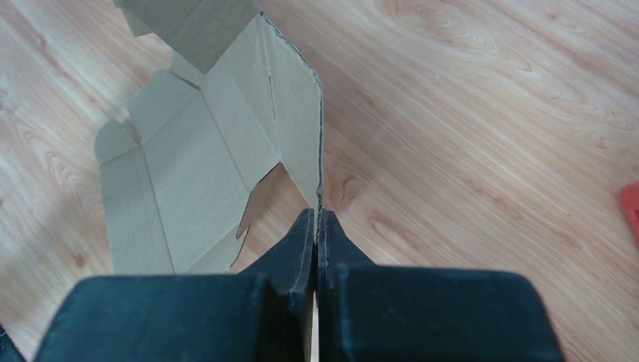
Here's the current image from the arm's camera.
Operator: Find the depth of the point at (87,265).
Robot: 13.6 inches.
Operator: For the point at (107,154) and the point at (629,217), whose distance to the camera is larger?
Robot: The point at (107,154).
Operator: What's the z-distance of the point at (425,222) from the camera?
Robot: 11.4 inches.
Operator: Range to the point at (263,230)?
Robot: 12.4 inches.
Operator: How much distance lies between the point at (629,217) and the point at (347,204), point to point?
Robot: 8.8 inches.
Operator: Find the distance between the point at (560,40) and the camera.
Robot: 11.3 inches.
